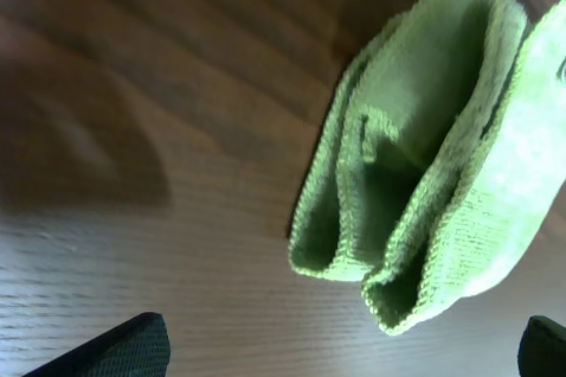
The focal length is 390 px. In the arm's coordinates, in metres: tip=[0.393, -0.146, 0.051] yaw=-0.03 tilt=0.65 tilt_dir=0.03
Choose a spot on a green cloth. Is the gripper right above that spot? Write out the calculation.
Green cloth: at (460, 133)
Where the gripper would land: (236, 235)
Offset right in the picture ≈ 0.053 m
Offset up in the picture ≈ 0.041 m
Picture right, in the arm's axes = (cos(yaw), sin(yaw)) = (cos(-0.03), sin(-0.03)) = (1.000, -0.030)
Picture up, in the arm's axes = (-sin(yaw), cos(yaw)) = (0.030, 1.000)
Move = offset right * picture right + offset up * picture up = 0.053 * (1.000, -0.030) + 0.041 * (0.030, 1.000) = (0.054, 0.039) m
New position = tip + move = (0.393, -0.146) + (0.054, 0.039) = (0.447, -0.107) m
Distance to move = sqrt(0.054^2 + 0.039^2) = 0.067 m
Lined up (within 0.02 m)? 0.067 >= 0.02, so no
